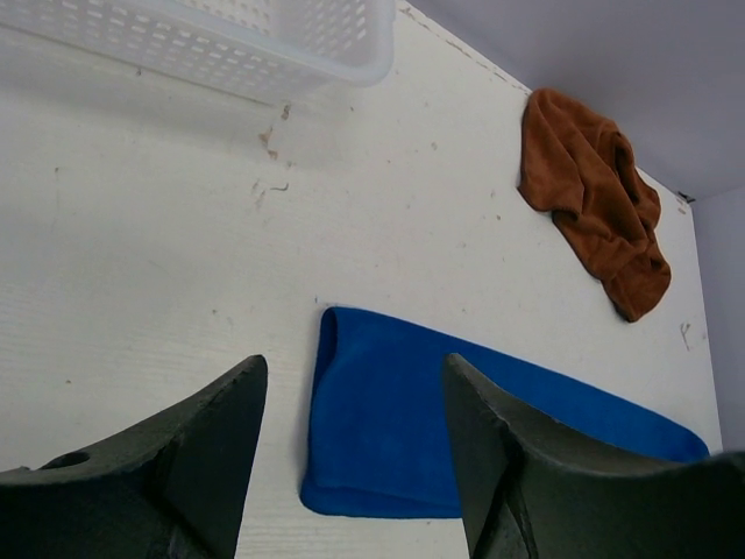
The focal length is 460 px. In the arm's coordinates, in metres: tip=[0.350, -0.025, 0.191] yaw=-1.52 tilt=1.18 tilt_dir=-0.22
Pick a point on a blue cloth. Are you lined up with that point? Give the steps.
Blue cloth: at (378, 447)
Going straight down, the gripper lands at: (210, 378)
Offset right in the picture ≈ 0.130 m
Offset up in the picture ≈ -0.049 m
Picture right, in the arm's axes = (cos(yaw), sin(yaw)) = (cos(-1.52), sin(-1.52)) = (0.051, -0.999)
Picture up, in the arm's axes = (-sin(yaw), cos(yaw)) = (0.999, 0.051)
Move = offset right * picture right + offset up * picture up = 0.130 * (0.051, -0.999) + (-0.049) * (0.999, 0.051) = (-0.042, -0.132) m
Target = tip + move = (0.350, -0.025) + (-0.042, -0.132) = (0.308, -0.157) m
Distance to move = sqrt((-0.042)^2 + (-0.132)^2) = 0.139 m
Lined up (within 0.02 m)? 0.139 >= 0.02, so no
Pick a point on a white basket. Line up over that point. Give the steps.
White basket: at (268, 51)
Going straight down, the gripper lands at: (210, 378)
Offset right in the picture ≈ -0.012 m (measured parallel to the ground, though from here the point appears right of the landing spot)
Offset up in the picture ≈ 0.170 m
Picture right, in the arm's axes = (cos(yaw), sin(yaw)) = (cos(-1.52), sin(-1.52)) = (0.051, -0.999)
Picture up, in the arm's axes = (-sin(yaw), cos(yaw)) = (0.999, 0.051)
Move = offset right * picture right + offset up * picture up = -0.012 * (0.051, -0.999) + 0.170 * (0.999, 0.051) = (0.169, 0.021) m
Target = tip + move = (0.350, -0.025) + (0.169, 0.021) = (0.519, -0.004) m
Distance to move = sqrt(0.169^2 + 0.021^2) = 0.170 m
Lined up before moving (within 0.02 m)? 0.170 >= 0.02, so no
